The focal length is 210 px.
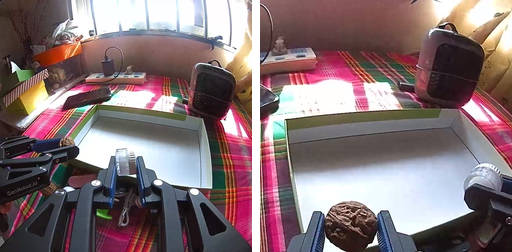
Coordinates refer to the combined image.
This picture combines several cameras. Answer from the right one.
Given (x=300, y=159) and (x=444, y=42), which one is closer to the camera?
(x=300, y=159)

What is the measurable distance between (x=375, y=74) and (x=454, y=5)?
1.245 ft

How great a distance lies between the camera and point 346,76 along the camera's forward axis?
39.6 centimetres

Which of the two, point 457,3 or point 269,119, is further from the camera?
point 457,3

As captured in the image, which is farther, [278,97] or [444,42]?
[444,42]

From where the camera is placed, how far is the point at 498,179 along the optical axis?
12.9 cm

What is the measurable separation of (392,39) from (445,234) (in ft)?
1.858

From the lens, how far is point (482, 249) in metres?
0.171

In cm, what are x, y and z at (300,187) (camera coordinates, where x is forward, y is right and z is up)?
(17.8, -7.9, -5.6)

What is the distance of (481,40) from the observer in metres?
0.569

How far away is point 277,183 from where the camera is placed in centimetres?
17.5

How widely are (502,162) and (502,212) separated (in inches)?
5.93

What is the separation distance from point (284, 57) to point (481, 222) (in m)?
0.409

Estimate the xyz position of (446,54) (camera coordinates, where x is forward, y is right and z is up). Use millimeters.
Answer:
(318, 99, 117)

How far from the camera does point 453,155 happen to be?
269 millimetres

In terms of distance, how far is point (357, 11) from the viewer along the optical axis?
515 mm

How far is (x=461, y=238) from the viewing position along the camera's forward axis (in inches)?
6.17
